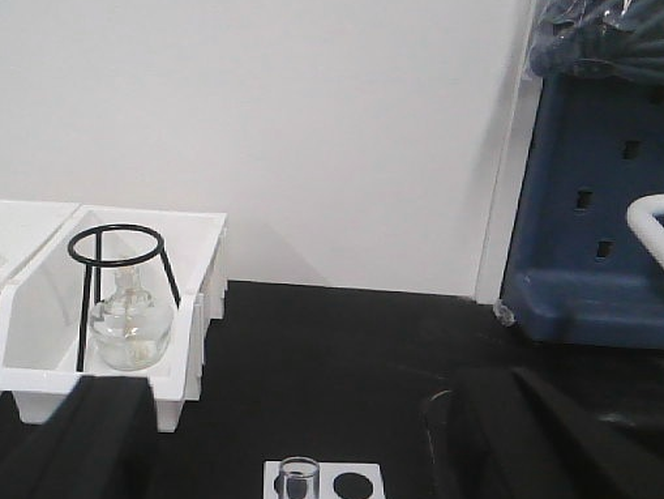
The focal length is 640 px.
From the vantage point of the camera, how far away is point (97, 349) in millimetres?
579

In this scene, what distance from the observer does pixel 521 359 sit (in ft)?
2.192

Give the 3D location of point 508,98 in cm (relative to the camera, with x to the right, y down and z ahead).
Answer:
(18.1, -15.6, 67.9)

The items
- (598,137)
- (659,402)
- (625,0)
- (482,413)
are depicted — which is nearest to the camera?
(482,413)

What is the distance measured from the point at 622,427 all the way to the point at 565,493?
0.572 metres

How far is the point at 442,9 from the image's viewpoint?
2.116 feet

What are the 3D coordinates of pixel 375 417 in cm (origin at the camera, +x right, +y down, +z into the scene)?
(3.8, 14.8, 57.2)

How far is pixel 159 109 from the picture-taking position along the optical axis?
69.2 cm

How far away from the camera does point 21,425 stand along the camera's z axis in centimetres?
52.9

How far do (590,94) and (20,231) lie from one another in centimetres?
60.0

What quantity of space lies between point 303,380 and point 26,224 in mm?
340

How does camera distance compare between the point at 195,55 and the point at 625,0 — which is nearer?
the point at 625,0

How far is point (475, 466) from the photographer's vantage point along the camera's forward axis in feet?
0.313

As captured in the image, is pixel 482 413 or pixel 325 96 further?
pixel 325 96

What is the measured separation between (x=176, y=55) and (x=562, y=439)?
2.141ft

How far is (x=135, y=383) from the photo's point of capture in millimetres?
102

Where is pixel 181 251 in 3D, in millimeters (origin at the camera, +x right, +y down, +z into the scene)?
(-158, 2, 677)

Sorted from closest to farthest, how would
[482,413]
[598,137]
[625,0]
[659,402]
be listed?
1. [482,413]
2. [625,0]
3. [659,402]
4. [598,137]

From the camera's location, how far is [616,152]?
671mm

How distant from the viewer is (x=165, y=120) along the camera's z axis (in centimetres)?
69.8

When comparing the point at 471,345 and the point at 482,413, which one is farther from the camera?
the point at 471,345

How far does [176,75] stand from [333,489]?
0.473 metres

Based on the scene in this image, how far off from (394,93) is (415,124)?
41 mm
